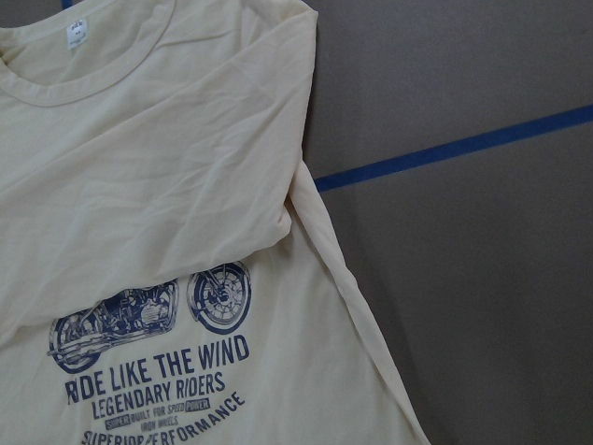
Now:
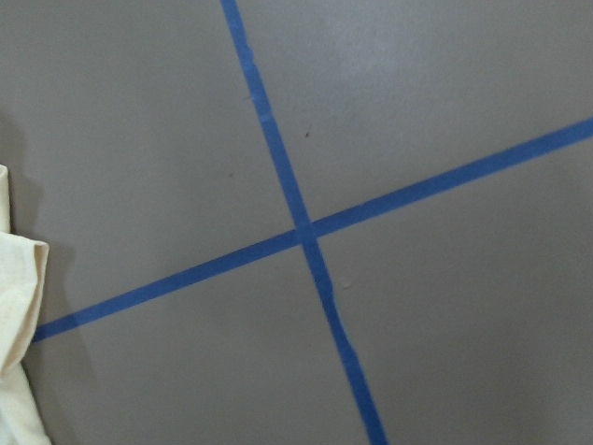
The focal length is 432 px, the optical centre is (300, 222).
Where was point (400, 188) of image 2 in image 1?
out of view
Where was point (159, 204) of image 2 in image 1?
[493, 58]
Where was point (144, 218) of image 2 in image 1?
[474, 71]
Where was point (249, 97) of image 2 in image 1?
out of view
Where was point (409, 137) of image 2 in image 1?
out of view
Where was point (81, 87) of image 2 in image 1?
out of view
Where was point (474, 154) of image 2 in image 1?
out of view
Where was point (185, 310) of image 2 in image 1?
[521, 162]
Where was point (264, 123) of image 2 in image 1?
out of view
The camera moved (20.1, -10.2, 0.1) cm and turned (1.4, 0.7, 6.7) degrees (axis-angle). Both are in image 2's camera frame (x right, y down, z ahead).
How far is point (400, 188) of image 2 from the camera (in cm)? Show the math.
Same point in image 1: out of view, so can't triangulate
Estimated depth ≈ 24.8 cm
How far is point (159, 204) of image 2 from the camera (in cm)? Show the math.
Same point in image 1: (493, 58)
Lens distortion: small
Corrected for the turn = (493, 58) rotated by (-1.4, -0.7, -6.7) degrees = (465, 50)
Disparity in x = 465 - 159 = 306 px
Pixels from centre = 465 - 300 = 165 px
Depth = (focal length · move right - pixels from centre · move ahead) / disparity = (432 · 20.1 - 165 · 0.1) / 306 = (8683.2 - 16.5) / 306 = 8666.7 / 306 = 28.3 cm
